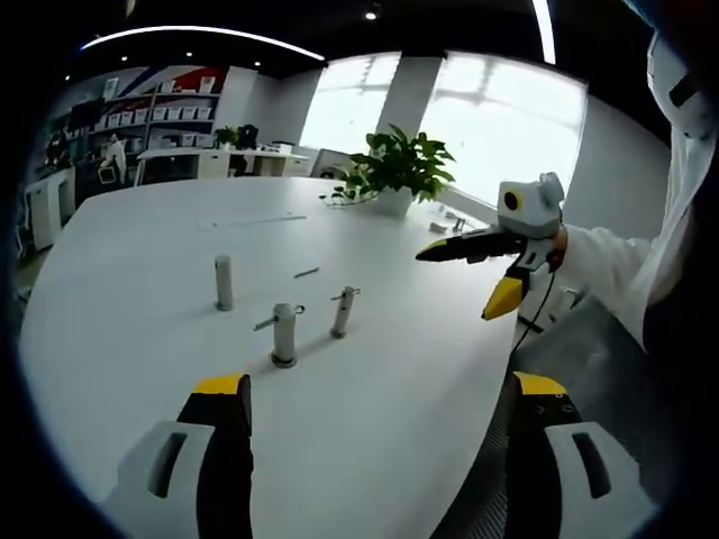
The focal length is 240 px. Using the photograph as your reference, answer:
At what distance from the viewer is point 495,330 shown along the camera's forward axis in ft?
1.249

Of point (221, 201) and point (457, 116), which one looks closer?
point (221, 201)

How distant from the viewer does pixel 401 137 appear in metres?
0.815

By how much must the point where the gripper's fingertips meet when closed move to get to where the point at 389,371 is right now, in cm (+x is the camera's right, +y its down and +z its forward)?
(1.2, 4.8, 13.1)

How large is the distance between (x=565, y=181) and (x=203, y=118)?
5.920 metres

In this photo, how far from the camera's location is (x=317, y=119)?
3.480 metres

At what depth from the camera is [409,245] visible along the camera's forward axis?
2.143 feet

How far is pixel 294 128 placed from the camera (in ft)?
12.589

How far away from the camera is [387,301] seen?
1.217ft

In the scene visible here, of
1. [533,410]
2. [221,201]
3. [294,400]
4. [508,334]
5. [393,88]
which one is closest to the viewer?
[533,410]

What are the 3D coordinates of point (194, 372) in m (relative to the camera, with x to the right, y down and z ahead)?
(-0.168, 0.091, 0.161)

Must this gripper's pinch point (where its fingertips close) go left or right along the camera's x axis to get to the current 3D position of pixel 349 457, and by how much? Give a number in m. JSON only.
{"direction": "left", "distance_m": 0.024}

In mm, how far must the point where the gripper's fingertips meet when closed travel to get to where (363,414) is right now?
102

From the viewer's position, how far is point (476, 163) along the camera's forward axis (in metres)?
2.172

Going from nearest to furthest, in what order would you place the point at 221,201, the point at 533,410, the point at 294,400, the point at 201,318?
1. the point at 533,410
2. the point at 294,400
3. the point at 201,318
4. the point at 221,201

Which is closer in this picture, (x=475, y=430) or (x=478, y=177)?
(x=475, y=430)

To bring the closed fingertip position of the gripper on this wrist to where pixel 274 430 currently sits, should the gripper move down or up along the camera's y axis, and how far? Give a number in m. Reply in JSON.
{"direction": "down", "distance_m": 0.067}

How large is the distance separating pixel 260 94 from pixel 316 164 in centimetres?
409.9

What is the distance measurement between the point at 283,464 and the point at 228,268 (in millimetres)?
203

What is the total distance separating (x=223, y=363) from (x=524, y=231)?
35.5cm

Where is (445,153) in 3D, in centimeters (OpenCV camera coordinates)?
(26.3, -45.5, 78.5)

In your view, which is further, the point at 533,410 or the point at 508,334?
the point at 508,334

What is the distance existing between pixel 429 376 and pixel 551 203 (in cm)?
24.5

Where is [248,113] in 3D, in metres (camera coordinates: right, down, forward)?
(-2.824, -3.582, 3.860)

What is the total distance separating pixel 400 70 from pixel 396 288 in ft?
10.961

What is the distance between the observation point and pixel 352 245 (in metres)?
0.529

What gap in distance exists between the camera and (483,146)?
2.075 metres
